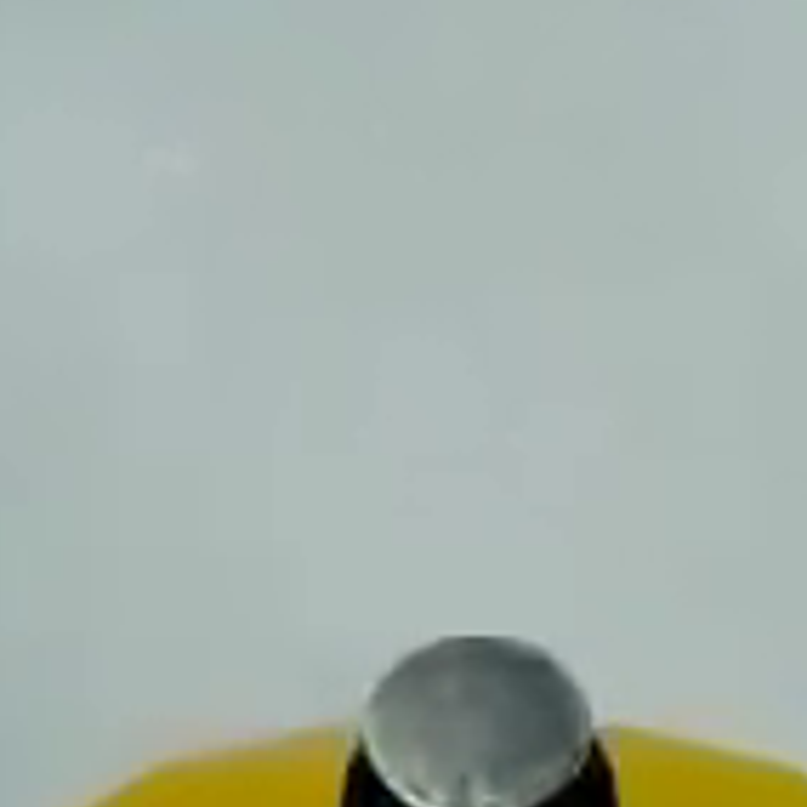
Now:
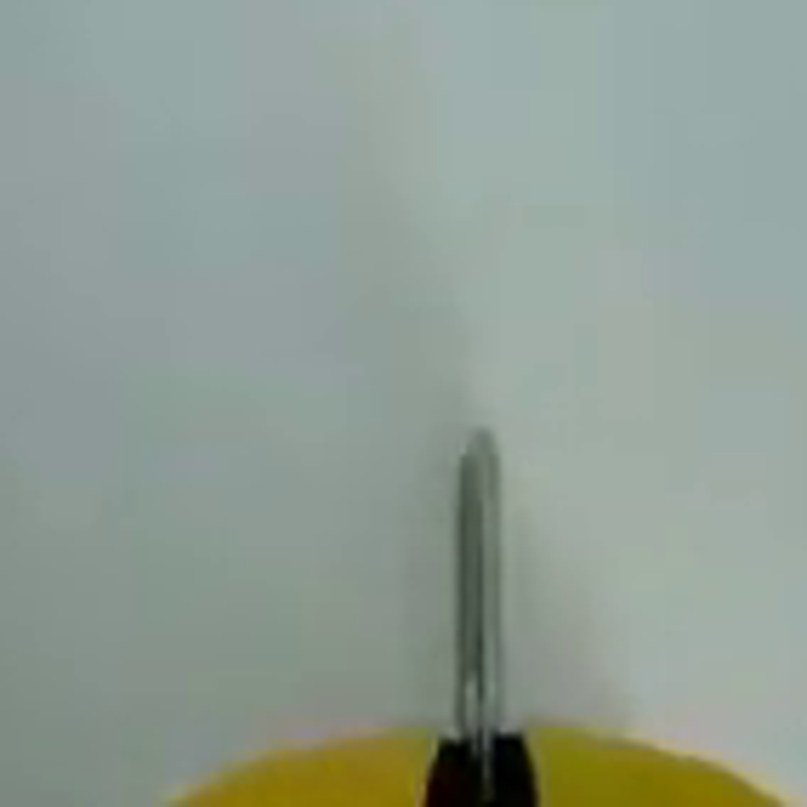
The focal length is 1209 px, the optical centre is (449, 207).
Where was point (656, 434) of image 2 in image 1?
out of view
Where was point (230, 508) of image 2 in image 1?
out of view
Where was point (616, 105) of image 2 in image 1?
out of view
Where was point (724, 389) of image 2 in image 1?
out of view
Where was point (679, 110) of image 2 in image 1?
out of view
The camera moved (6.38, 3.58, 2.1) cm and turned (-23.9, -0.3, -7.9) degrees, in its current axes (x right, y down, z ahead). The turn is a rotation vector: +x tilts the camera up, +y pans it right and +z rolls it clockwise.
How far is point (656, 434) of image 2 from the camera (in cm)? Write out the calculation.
In image 1: out of view, so can't triangulate
Estimated depth ≈ 14.2 cm
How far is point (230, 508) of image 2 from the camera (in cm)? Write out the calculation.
In image 1: out of view, so can't triangulate
Estimated depth ≈ 13.4 cm
